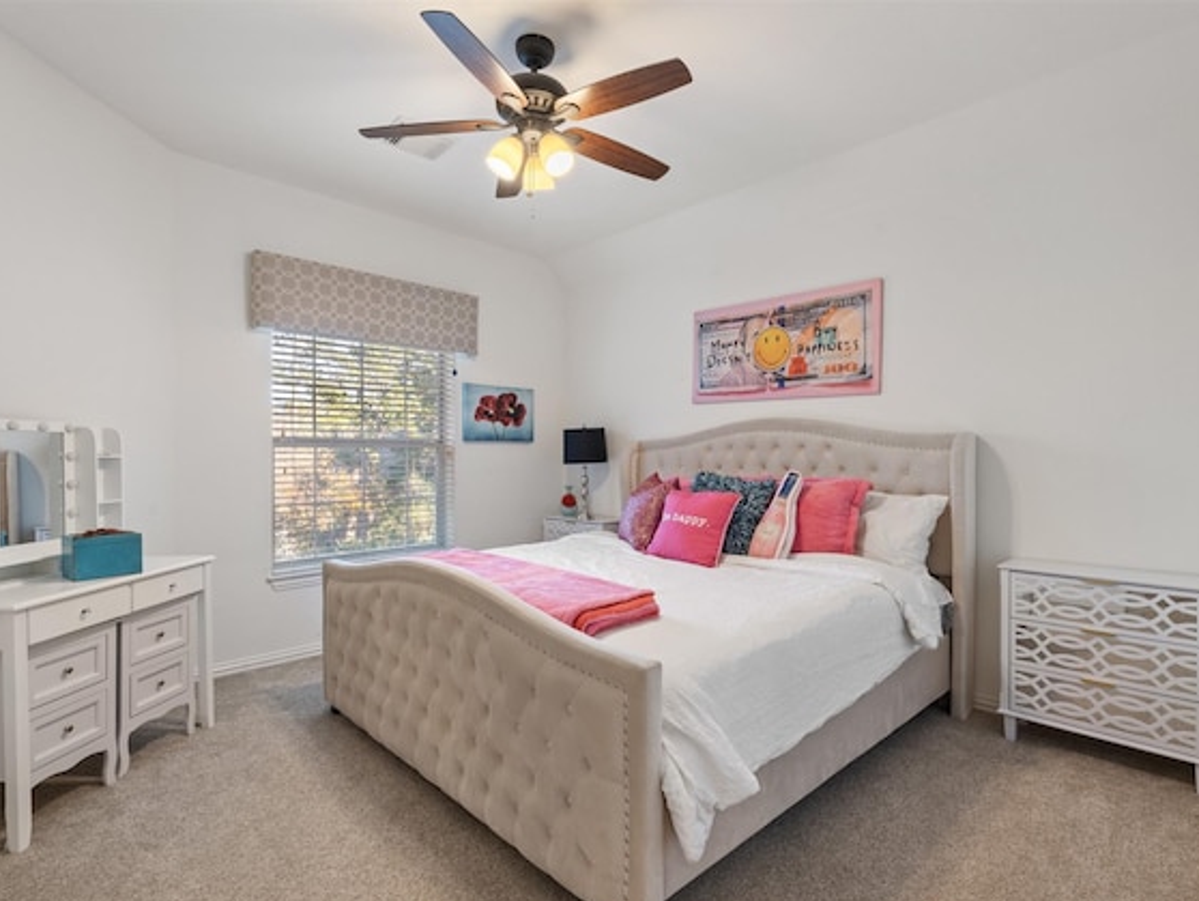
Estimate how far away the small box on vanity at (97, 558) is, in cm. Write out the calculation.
Edge pixels: (60, 558), (142, 548)
True size ≈ 31.1 cm
Size in the image = √((142 − 60)² + (558 − 548)²) = 83 px
Focal length ≈ 620 px
Depth = focal length × true size / size in the image = 620 × 31.1 / 83 = 232.3 cm
